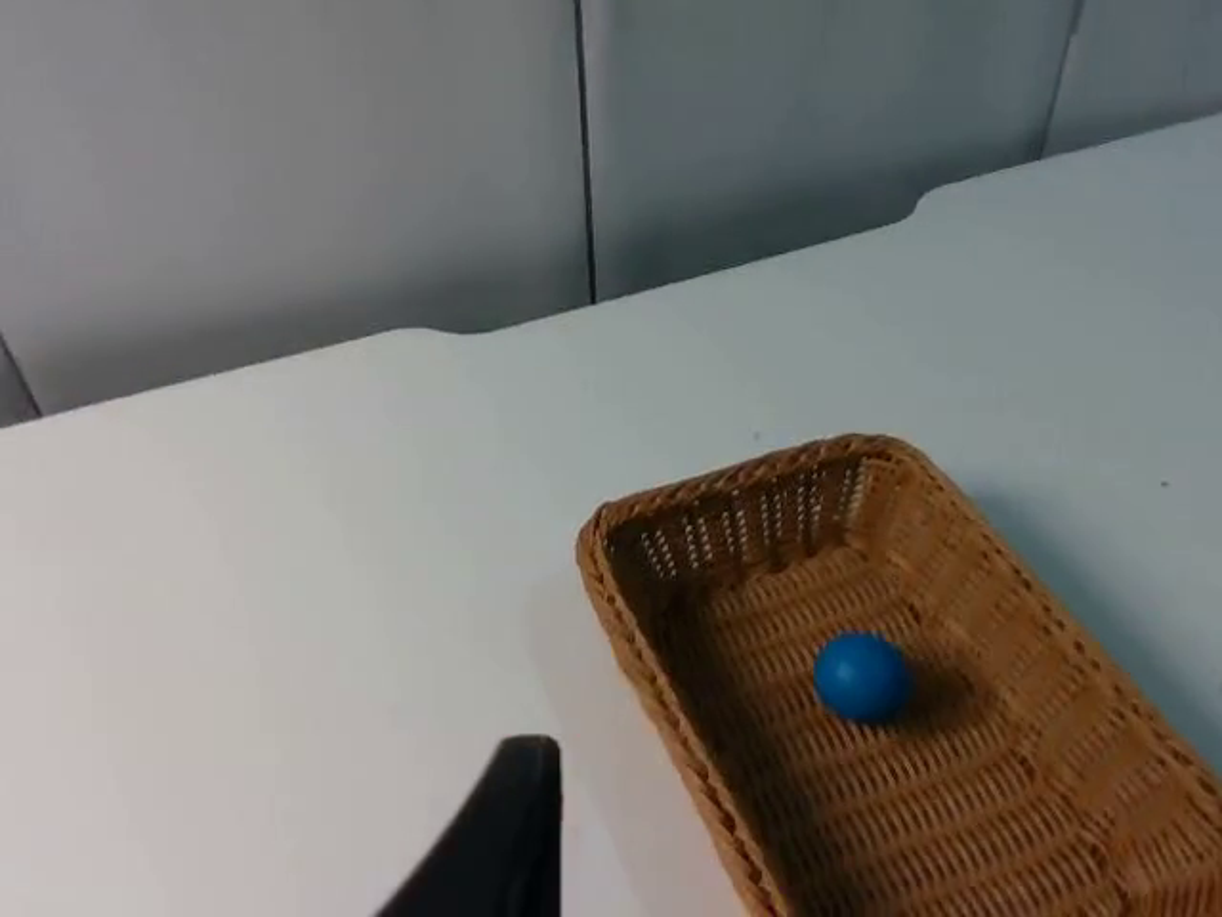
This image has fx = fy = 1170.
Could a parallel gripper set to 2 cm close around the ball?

No.

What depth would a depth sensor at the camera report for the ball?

53.8 cm.

